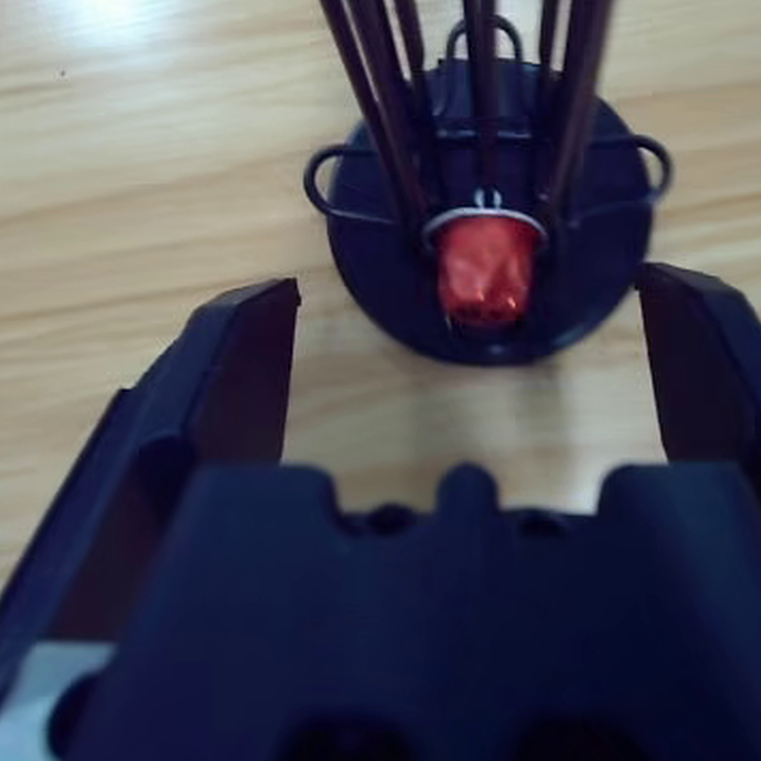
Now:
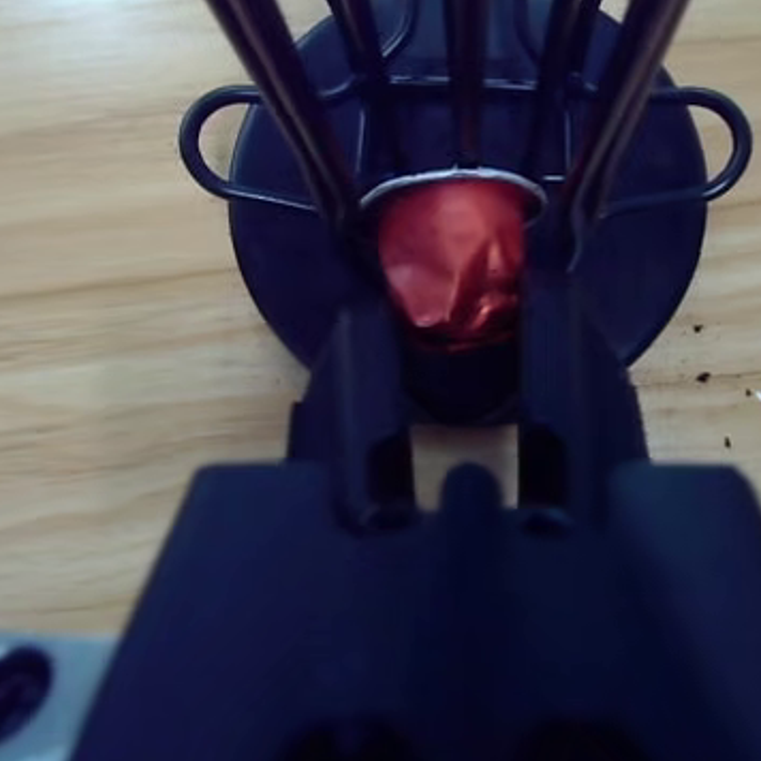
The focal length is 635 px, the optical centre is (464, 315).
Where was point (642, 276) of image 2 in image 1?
[612, 261]
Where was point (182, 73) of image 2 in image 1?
[287, 135]
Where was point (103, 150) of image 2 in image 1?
[238, 189]
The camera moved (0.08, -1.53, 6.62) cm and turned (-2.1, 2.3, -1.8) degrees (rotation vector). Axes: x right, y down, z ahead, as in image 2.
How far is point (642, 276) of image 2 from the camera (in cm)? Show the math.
Match in image 1: (612, 261)
Lens distortion: small
Corrected for the turn = (612, 261) rotated by (2.1, -2.3, 1.8) degrees = (588, 242)
Parallax in x = 588 - 642 = -54 px
Pixels from centre = 588 - 464 = 124 px
Depth = (focal length × move right - pixels from centre × move ahead) / parallax = (635 × 0.08 - 124 × 6.62) / (-54) = (50.8 - 820.88) / (-54) = -770.08 / (-54) = 14.3 cm
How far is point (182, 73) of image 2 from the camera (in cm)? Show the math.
Match in image 1: (287, 135)
Lens distortion: small
Corrected for the turn = (287, 135) rotated by (2.1, -2.3, 1.8) degrees = (263, 101)
Parallax in x = 263 - 182 = 81 px
Pixels from centre = 263 - 464 = -201 px
Depth = (focal length × move right - pixels from centre × move ahead) / parallax = (635 × 0.08 - (-201) × 6.62) / 81 = (50.8 - (-1330.62)) / 81 = 1381.42 / 81 = 17.1 cm
